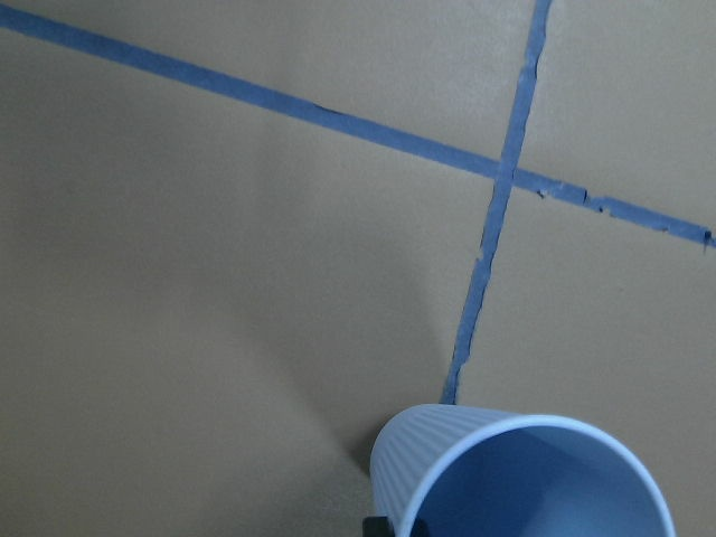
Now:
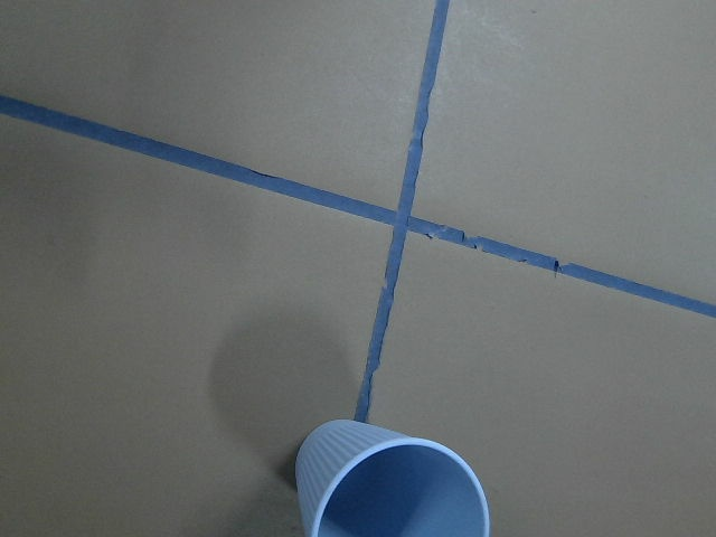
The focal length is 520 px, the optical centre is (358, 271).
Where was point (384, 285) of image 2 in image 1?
[479, 256]
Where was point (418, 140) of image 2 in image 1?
[532, 69]
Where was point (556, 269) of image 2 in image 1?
[706, 241]
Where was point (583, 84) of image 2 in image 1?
out of view
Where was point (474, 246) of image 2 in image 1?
[600, 209]
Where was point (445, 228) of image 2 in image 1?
[562, 185]
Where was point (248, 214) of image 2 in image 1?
[310, 160]
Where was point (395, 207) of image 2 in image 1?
[497, 156]
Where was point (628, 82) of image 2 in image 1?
out of view
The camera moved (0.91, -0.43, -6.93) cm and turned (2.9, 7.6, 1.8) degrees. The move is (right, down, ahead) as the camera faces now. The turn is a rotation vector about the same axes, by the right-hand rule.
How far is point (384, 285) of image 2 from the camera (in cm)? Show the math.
Same point in image 1: (479, 256)
Lens distortion: small
Corrected for the turn = (479, 256) rotated by (-2.9, -7.6, -1.8) degrees = (408, 280)
Disparity in x = 408 - 384 = 24 px
Pixels from centre = 408 - 358 = 50 px
Depth = (focal length · move right - pixels from centre · move ahead) / disparity = (520 · 0.91 - 50 · (-6.93)) / 24 = (473.2 - (-346.5)) / 24 = 819.7 / 24 = 34.2 cm
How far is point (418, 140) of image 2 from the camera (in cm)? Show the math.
Same point in image 1: (532, 69)
Lens distortion: small
Corrected for the turn = (532, 69) rotated by (-2.9, -7.6, -1.8) degrees = (450, 101)
Disparity in y = 101 - 140 = -39 px
Pixels from centre = 101 - 271 = -170 px
Depth = (focal length · move down - pixels from centre · move ahead) / disparity = (520 · (-0.43) - (-170) · (-6.93)) / (-39) = (-223.6 - 1178.1) / (-39) = -1401.7 / (-39) = 35.9 cm
